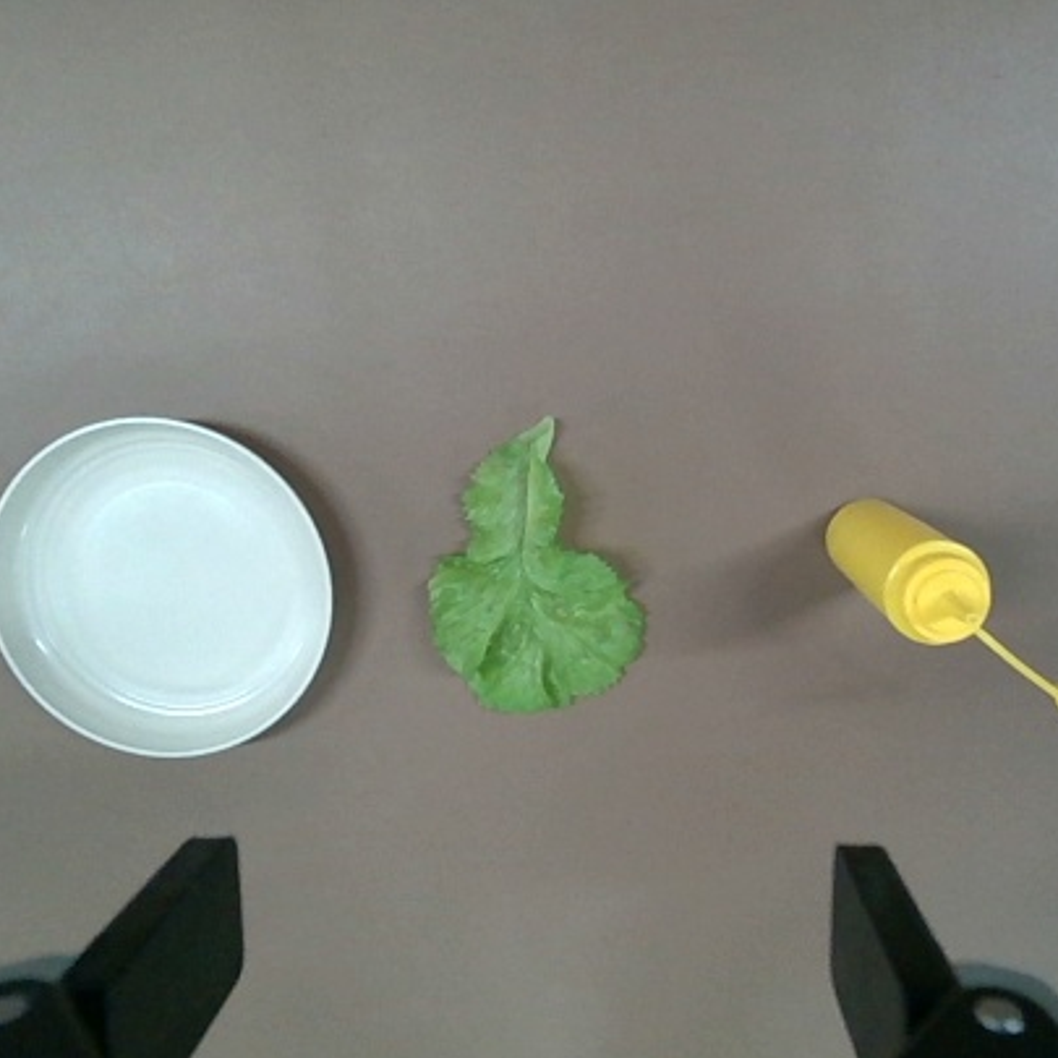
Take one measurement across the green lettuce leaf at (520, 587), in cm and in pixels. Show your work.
Actual size ≈ 13.9 cm
Opposite edges: (471, 482), (572, 697)
Apparent size = sqrt((572 - 471)^2 + (697 - 482)^2) = 238 px
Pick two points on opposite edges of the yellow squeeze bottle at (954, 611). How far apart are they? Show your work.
Actual size ≈ 3.8 cm
Opposite edges: (925, 641), (988, 578)
Apparent size = sqrt((988 - 925)^2 + (641 - 578)^2) = 89 px
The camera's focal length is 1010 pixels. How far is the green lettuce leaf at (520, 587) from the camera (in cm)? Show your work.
Distance = focal length * actual size / apparent size = 1010 * 13.9 / 238 = 59.0 cm
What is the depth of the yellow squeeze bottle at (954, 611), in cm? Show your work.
Distance = focal length * actual size / apparent size = 1010 * 3.8 / 89 = 43.1 cm
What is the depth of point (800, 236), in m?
0.56
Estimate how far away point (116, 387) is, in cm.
57.3
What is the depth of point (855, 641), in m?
0.59
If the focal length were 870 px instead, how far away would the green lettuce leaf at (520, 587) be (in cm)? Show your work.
Distance = focal length * actual size / apparent size = 870 * 13.9 / 238 = 50.8 cm
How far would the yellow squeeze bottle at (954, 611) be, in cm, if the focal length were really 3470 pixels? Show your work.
Distance = focal length * actual size / apparent size = 3470 * 3.8 / 89 = 148.2 cm
